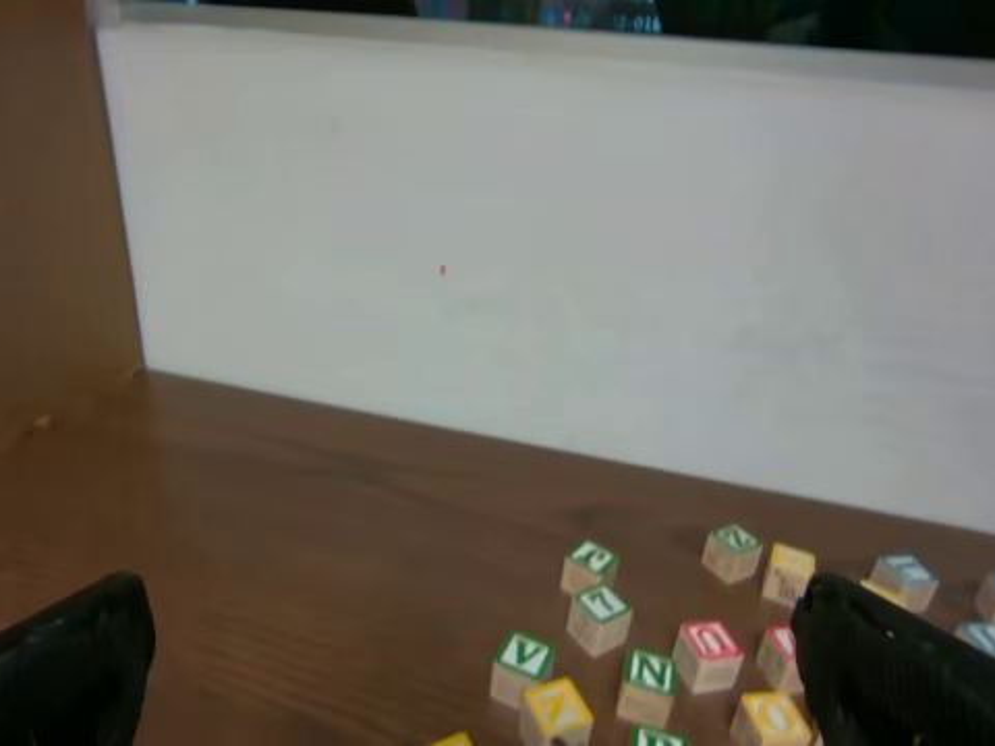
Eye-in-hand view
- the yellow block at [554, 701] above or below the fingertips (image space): below
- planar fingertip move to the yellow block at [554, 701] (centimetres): right by 5, down by 26
